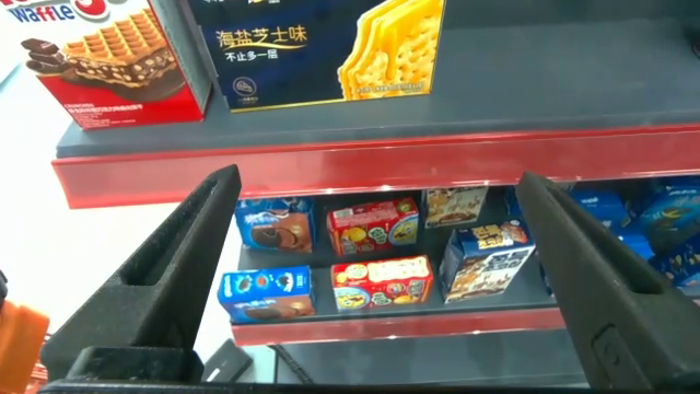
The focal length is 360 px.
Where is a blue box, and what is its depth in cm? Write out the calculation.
Location: (264, 294)
Edges: (219, 299), (312, 291)
Apparent size = √((312 - 219)² + (299 - 291)²) = 93 px
Physical size ≈ 14.2 cm
Distance = focal length · physical size / apparent size = 360 · 14.2 / 93 = 55.0 cm
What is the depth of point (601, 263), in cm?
8.5
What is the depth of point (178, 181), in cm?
28.7
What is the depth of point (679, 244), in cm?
57.6
